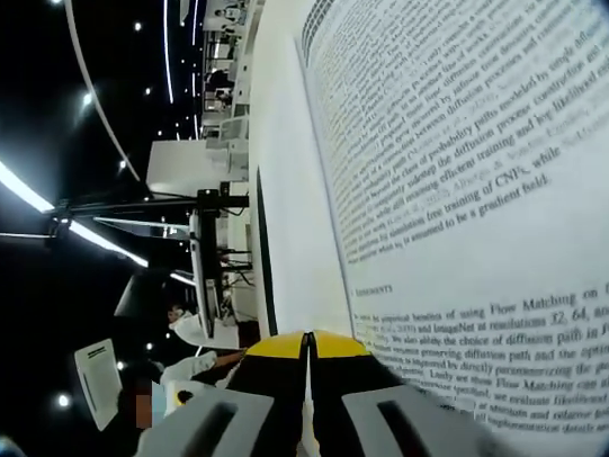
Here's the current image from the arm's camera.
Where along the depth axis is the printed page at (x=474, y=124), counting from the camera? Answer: 0.038 metres
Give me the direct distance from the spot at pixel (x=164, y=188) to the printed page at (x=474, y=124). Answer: 4.834 metres
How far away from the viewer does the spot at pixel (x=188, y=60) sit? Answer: 4.056 metres
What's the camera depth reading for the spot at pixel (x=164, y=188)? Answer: 3.967 metres
